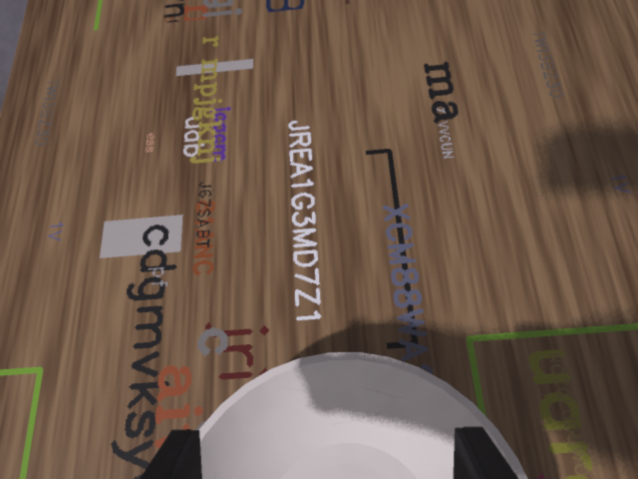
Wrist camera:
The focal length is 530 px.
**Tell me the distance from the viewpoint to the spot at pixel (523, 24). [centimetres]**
About 31.9 cm from the camera.

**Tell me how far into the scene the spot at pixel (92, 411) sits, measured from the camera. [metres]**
That's 0.244 m.

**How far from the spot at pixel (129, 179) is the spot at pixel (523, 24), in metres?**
It's about 0.249 m.

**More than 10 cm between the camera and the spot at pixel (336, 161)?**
Yes

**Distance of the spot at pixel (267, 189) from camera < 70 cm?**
Yes

